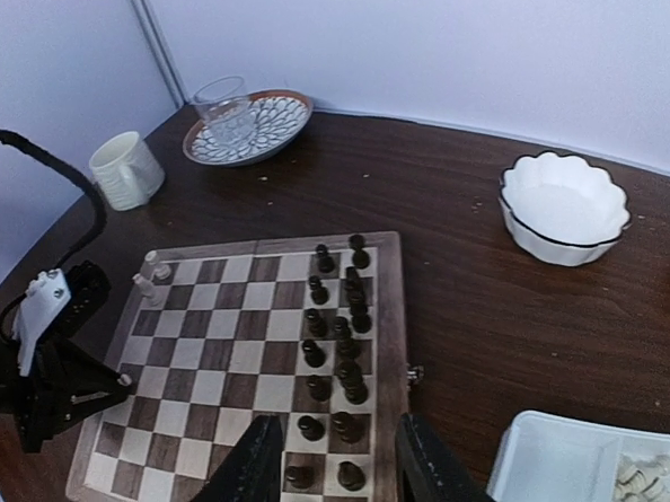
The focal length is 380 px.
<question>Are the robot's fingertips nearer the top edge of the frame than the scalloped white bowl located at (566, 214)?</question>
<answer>No.</answer>
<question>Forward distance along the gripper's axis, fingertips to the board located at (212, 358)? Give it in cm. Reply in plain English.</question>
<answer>Looking down the gripper's axis, the fingertips are behind the board located at (212, 358) by 17 centimeters.</answer>
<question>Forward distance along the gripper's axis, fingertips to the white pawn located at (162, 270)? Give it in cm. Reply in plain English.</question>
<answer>Looking down the gripper's axis, the fingertips are behind the white pawn located at (162, 270) by 26 centimeters.</answer>
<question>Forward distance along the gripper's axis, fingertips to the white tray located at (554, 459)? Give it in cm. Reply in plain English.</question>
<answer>Looking down the gripper's axis, the fingertips are behind the white tray located at (554, 459) by 6 centimeters.</answer>
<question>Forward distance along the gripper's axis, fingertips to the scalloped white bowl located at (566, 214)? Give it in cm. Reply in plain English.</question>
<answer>Looking down the gripper's axis, the fingertips are behind the scalloped white bowl located at (566, 214) by 27 centimeters.</answer>
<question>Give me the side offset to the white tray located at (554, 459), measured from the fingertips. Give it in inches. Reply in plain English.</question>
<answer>Taken left-right from the claw, the white tray located at (554, 459) is located 6 inches right.</answer>
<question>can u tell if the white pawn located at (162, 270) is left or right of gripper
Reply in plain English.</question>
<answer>Aligning the TCP with the white pawn located at (162, 270) requires a shift to the left.</answer>
